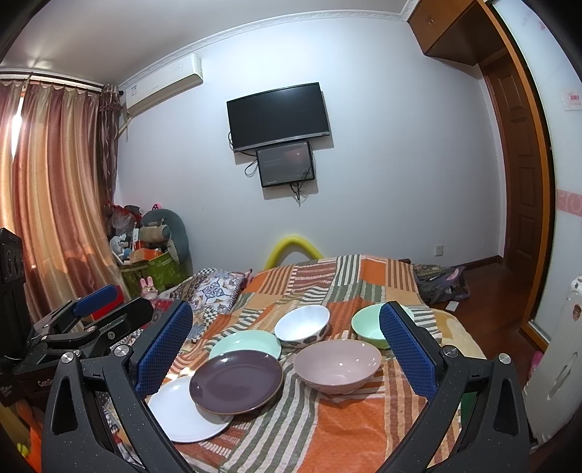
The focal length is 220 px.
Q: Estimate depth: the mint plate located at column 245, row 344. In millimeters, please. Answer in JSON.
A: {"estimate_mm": 548}
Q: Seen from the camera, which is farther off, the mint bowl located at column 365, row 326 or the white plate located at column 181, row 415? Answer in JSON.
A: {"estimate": "mint bowl"}
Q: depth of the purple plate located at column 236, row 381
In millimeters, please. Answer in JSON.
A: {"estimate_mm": 390}
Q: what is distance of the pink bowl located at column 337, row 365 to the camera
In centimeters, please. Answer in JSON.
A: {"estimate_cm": 38.7}
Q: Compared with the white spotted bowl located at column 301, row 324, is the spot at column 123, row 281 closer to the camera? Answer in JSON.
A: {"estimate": false}
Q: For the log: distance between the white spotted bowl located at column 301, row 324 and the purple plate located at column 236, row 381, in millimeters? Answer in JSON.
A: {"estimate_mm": 241}
